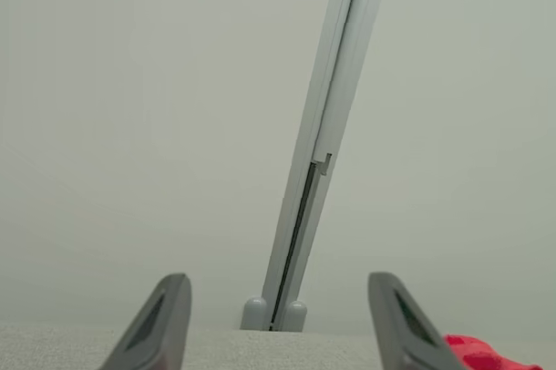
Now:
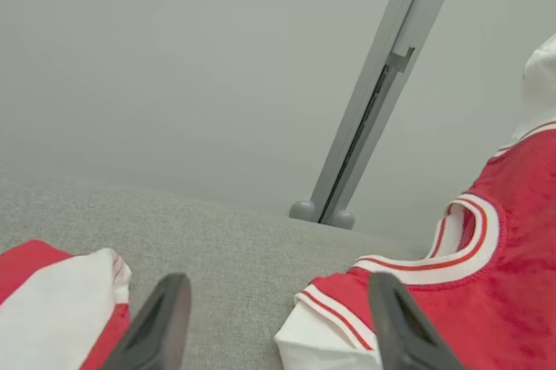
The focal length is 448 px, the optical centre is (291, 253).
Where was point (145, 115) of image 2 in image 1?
[93, 243]
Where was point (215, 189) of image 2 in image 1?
hidden
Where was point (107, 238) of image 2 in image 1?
out of view
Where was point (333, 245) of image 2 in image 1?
[267, 356]
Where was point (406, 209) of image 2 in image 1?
[353, 291]
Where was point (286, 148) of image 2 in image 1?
[231, 253]
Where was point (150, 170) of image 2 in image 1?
[104, 292]
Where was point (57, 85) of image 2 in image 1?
[8, 228]
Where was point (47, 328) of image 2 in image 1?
out of view
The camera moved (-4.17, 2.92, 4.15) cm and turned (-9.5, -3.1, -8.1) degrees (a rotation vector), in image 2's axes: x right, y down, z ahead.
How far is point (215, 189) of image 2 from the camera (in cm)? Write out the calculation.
In image 1: hidden, so can't triangulate
Depth by eye ≈ 68.1 cm
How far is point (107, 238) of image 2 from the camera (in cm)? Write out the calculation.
In image 1: out of view, so can't triangulate
Depth by eye ≈ 26.9 cm
